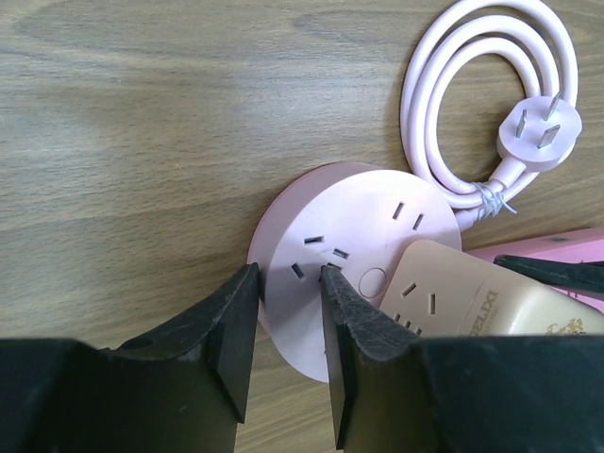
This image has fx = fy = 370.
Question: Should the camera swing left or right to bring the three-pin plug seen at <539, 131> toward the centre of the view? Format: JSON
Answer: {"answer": "right"}

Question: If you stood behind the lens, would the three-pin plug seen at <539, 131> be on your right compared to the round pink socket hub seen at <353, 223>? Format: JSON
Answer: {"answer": "yes"}

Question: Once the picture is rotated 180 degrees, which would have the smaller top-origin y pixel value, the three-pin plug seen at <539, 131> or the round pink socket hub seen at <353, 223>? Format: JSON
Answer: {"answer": "the round pink socket hub"}

